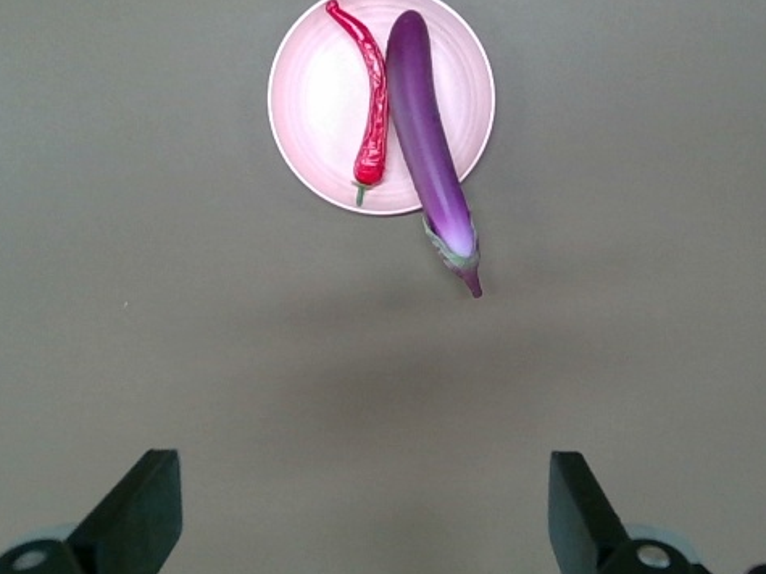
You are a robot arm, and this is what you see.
**quick check: the purple eggplant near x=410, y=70 left or right of the tool tip
Return JSON.**
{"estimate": "right"}

**Looking at the wrist feed, should the fingers be moved up or down to point at the red chili? Return JSON.**
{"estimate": "up"}

**how far is the pink plate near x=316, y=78 away from the gripper tips
Measure in cm. Return JSON.**
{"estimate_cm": 44.2}

